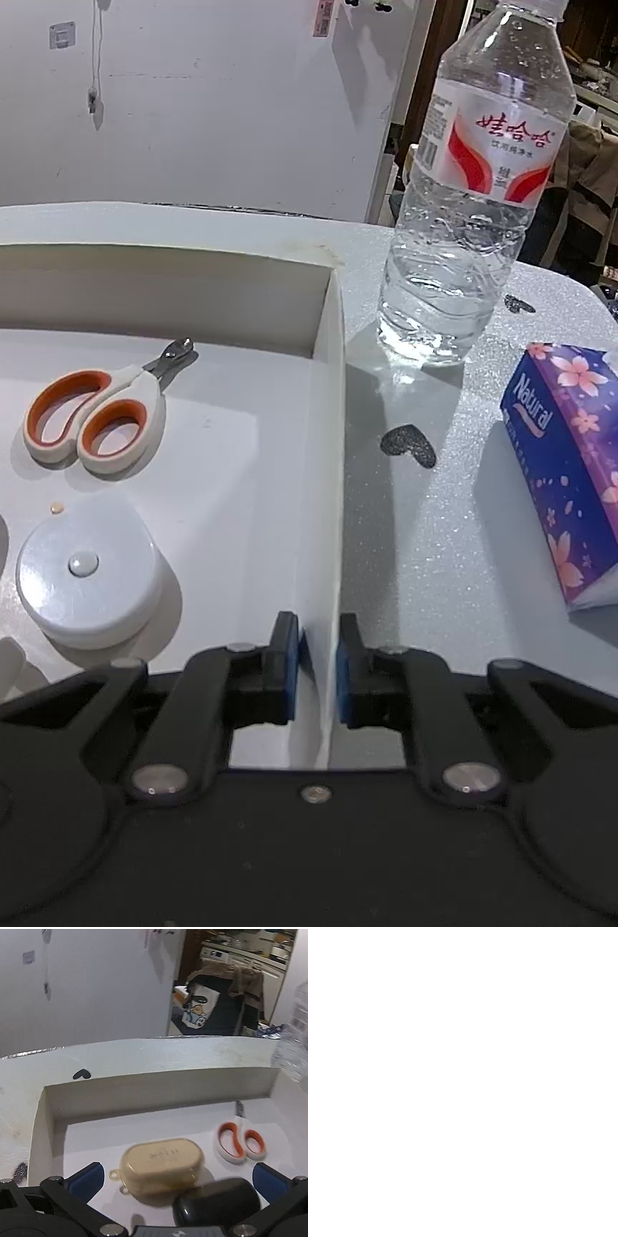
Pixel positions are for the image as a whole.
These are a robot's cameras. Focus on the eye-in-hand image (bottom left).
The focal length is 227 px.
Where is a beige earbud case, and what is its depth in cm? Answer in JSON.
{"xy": [163, 1165], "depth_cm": 17.7}
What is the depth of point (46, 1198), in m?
0.08
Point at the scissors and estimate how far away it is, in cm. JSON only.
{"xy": [241, 1142], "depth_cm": 24.7}
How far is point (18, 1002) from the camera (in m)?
0.72
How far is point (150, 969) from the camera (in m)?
0.86
